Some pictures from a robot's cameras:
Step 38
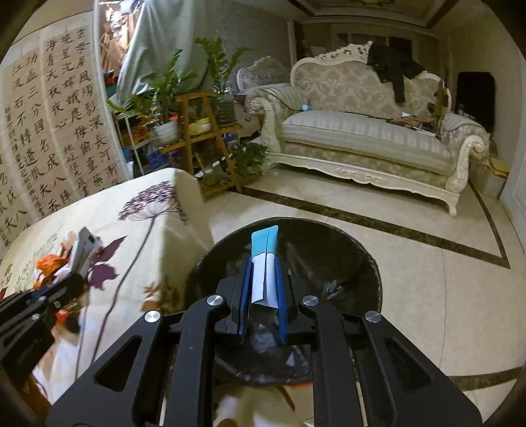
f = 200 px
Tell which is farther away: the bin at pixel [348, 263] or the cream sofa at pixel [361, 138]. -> The cream sofa is the farther one.
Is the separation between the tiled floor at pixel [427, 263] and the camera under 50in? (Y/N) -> Y.
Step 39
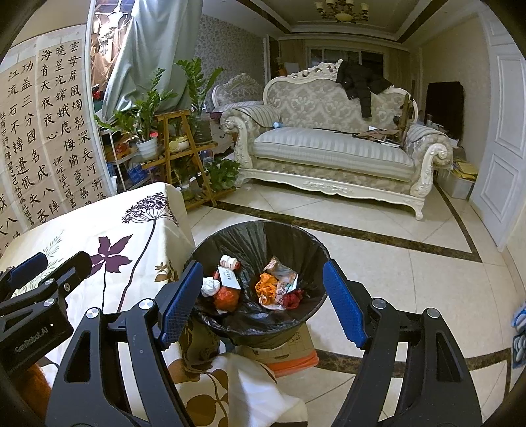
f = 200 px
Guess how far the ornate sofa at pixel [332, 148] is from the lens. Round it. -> It's 53in away.
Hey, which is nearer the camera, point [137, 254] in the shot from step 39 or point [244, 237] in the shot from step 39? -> Pretty sure it's point [137, 254] in the shot from step 39.
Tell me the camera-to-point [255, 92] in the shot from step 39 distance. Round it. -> It's about 137in away.
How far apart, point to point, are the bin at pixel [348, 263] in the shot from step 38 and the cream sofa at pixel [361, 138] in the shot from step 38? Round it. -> That's roughly 44in.
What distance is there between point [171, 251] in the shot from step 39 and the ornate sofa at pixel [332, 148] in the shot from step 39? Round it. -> Close to 52in.
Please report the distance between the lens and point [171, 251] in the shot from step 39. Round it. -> 12in from the camera.
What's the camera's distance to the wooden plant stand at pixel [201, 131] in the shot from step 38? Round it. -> The wooden plant stand at pixel [201, 131] in the shot from step 38 sits about 46in away.
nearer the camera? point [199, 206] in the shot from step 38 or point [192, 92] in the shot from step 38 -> Point [199, 206] in the shot from step 38, by the look of it.
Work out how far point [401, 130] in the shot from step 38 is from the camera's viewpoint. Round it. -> I'd estimate 41in.
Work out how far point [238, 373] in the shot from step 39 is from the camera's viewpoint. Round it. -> Looks like 10in.
